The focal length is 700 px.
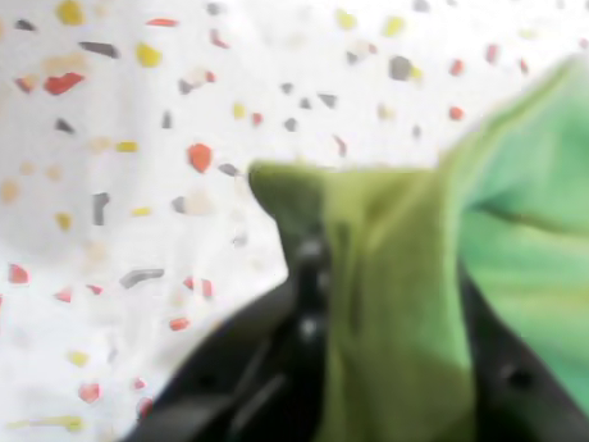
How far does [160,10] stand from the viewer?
0.34 m

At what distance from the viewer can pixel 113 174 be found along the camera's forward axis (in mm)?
321

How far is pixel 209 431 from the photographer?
3.07 inches

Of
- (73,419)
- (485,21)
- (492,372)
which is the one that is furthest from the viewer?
(485,21)

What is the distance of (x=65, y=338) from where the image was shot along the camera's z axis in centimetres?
29.9

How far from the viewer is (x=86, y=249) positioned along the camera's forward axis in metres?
0.31

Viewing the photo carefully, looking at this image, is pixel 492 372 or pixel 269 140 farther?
pixel 269 140

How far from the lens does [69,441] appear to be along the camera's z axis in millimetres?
288

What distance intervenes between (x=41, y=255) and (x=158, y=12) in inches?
4.87

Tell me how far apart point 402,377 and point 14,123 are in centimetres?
26.9

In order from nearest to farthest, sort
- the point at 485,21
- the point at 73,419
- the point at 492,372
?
the point at 492,372 < the point at 73,419 < the point at 485,21

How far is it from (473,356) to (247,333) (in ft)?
0.10

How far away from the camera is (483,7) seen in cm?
37.5

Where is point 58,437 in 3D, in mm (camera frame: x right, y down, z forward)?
(-96, 89, 288)

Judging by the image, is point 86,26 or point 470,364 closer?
point 470,364

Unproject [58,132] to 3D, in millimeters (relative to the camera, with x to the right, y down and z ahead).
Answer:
(-101, -36, 322)

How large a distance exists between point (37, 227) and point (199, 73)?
0.328ft

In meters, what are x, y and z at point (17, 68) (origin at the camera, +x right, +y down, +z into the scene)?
(-0.118, -0.063, 0.325)

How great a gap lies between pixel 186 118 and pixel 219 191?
0.04 m

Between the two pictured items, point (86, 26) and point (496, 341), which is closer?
point (496, 341)

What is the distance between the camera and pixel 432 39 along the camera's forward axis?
36.5 centimetres

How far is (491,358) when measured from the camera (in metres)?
0.09

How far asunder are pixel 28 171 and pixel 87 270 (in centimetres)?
4.9
